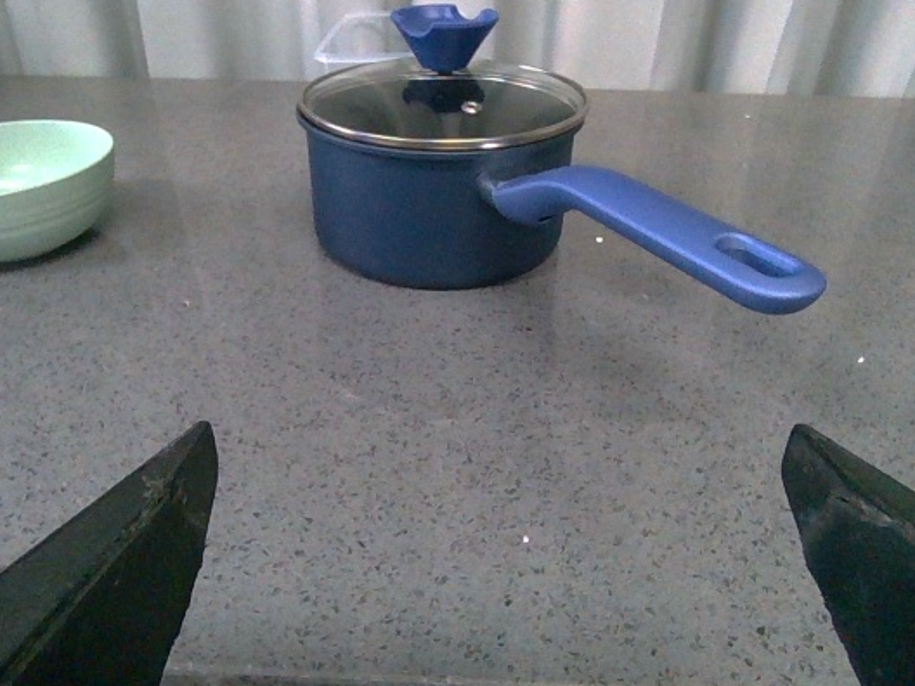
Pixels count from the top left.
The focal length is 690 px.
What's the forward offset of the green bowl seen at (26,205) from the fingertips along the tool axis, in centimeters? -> Around 27.2 centimeters forward.
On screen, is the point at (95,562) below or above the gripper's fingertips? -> In the picture, the point at (95,562) is below the gripper's fingertips.
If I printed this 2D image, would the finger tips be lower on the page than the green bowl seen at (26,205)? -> Yes.
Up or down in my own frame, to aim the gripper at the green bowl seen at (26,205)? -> It's down in the gripper's frame.
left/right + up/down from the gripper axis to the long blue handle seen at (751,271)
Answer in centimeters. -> Shift 9.6 centimeters right and 3.7 centimeters down.
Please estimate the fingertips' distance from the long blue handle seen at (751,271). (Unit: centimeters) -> Distance is 15.8 centimeters.
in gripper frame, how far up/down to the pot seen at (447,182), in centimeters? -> Move the gripper 6.2 centimeters down.
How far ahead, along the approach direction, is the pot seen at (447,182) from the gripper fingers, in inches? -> Something like 10.2 inches.
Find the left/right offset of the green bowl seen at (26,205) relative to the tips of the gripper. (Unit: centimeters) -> Approximately 23.1 centimeters left.
